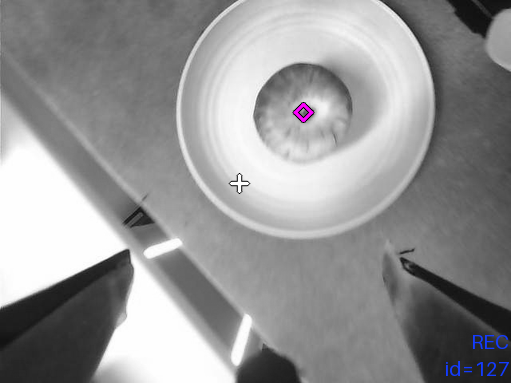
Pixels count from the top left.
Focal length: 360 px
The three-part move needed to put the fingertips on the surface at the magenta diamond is 2.8 centimeters right, 3.4 centimeters up and 12.8 centimeters forward.
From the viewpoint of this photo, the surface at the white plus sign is 31.3 centimeters away.
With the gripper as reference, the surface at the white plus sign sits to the left.
